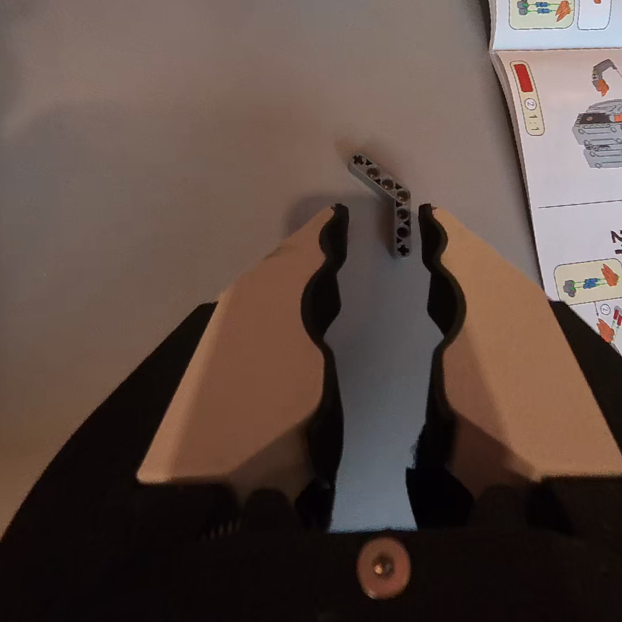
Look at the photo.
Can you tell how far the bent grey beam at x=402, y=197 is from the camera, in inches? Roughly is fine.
7 in
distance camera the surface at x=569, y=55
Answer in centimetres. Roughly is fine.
19 cm
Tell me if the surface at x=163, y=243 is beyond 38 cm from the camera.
No
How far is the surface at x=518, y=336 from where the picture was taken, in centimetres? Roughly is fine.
8 cm
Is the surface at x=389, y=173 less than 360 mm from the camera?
Yes
